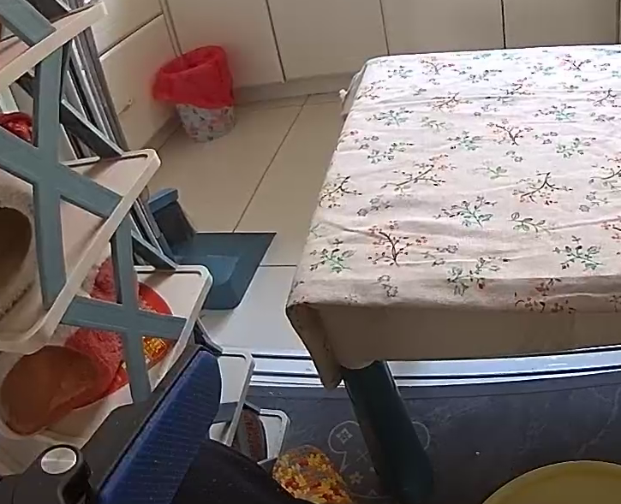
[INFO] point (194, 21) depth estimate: 166 cm.
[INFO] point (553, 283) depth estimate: 36 cm.
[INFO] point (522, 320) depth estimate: 37 cm.
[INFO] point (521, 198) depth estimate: 45 cm.
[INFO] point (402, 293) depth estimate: 39 cm.
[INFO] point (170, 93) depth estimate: 159 cm.
